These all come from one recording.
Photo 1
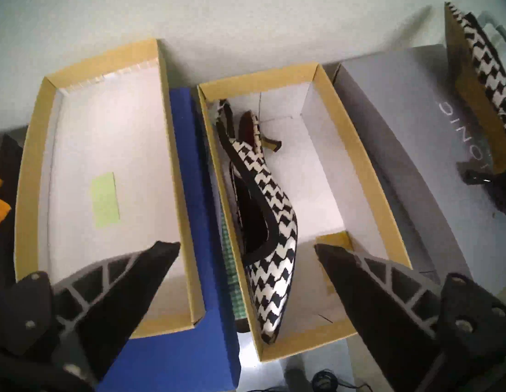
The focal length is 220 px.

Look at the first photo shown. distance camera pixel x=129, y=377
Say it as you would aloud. Fifteen centimetres
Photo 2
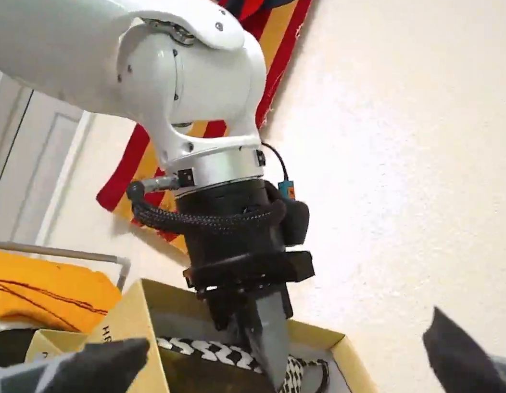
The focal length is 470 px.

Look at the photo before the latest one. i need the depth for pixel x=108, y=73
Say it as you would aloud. Twenty-four centimetres
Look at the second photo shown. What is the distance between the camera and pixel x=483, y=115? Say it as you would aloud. Fifty-five centimetres
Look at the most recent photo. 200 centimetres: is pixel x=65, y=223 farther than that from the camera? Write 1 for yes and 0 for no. 0
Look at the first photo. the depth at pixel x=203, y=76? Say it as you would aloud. Thirty centimetres
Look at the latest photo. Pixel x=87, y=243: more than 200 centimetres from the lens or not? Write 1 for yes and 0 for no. 0
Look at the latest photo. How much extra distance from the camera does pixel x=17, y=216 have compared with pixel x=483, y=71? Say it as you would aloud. One hundred thirty-one centimetres
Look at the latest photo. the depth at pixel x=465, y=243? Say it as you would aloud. Fifty-three centimetres
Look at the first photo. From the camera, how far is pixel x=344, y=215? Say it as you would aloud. Twenty-eight centimetres
